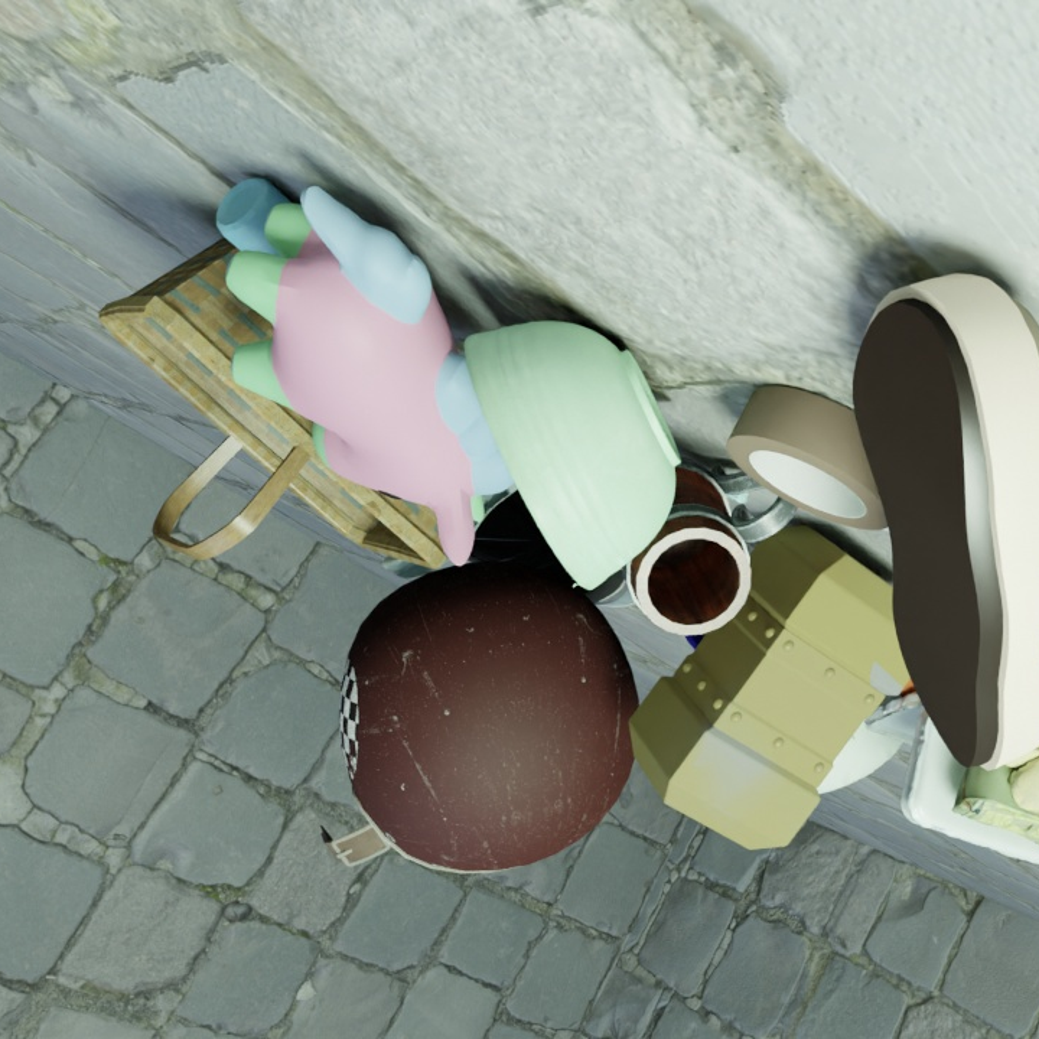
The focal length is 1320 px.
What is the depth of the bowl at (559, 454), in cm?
70.6
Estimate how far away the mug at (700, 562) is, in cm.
79.0
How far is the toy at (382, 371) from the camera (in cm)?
74.1
